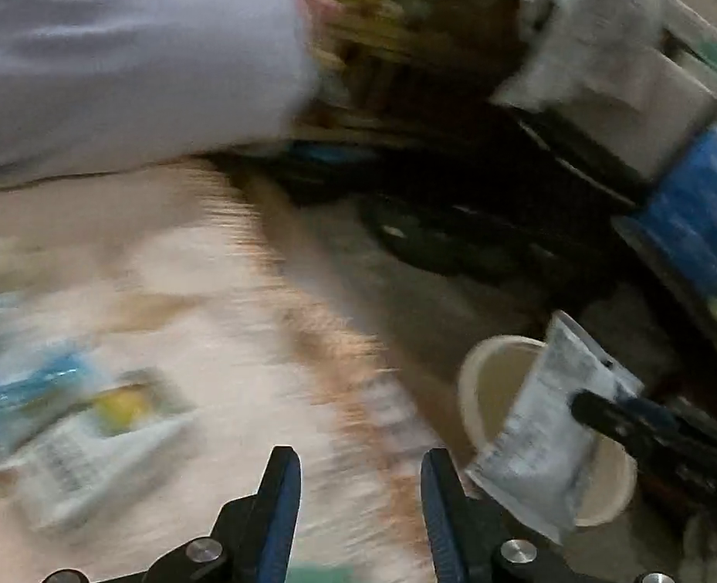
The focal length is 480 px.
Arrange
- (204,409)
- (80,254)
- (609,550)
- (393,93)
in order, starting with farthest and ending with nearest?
(393,93), (609,550), (80,254), (204,409)

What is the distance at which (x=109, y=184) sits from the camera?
34.3 cm

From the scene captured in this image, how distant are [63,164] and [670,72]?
128.5 centimetres

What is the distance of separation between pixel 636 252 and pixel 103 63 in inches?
40.64

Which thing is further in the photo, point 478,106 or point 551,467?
point 478,106

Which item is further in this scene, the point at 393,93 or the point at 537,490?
the point at 393,93

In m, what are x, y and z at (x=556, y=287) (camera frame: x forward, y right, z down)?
(1.164, 0.512, -0.019)

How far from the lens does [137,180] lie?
1.167ft

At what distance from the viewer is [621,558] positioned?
821 mm

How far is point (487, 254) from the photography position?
1.35 metres

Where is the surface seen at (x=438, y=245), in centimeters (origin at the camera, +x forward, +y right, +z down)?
(129.7, 22.0, -12.8)

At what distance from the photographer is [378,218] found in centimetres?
128.5

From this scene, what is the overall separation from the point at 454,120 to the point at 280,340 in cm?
121.4

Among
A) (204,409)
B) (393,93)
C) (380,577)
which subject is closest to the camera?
(380,577)

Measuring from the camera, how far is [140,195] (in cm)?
35.2

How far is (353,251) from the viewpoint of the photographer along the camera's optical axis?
1.20 metres

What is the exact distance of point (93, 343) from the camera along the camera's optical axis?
0.27 m

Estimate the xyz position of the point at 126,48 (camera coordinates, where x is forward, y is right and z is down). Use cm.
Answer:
(26.9, -15.8, -17.3)

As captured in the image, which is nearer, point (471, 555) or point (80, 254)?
point (471, 555)

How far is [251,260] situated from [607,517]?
436 mm

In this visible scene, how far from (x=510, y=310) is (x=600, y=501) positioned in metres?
0.88

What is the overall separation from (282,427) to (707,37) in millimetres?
1377

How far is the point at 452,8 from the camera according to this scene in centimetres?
102.7
